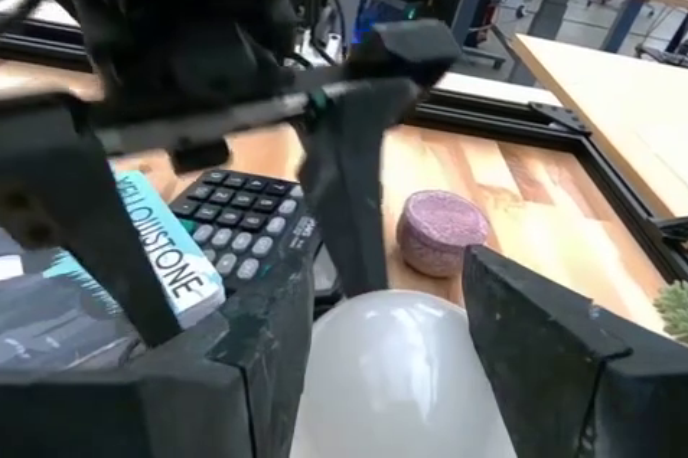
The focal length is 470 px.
Moving straight along its axis, the tool tip reaches the level of the calculator at (x=245, y=213) after 0.147 m.
Measured left/right from the fingertips, the calculator at (x=245, y=213) sits 0.066 m to the left.
